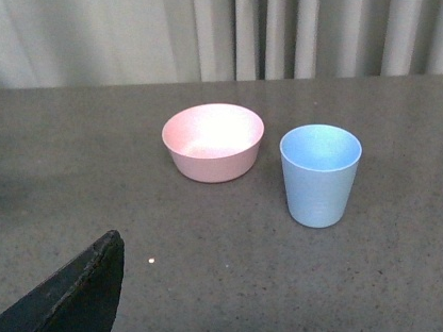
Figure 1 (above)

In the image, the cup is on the right.
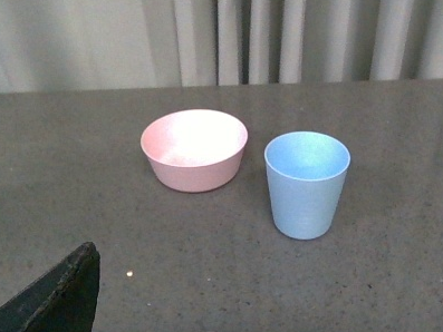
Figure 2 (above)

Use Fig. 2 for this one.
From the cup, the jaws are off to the left as seen in the photo.
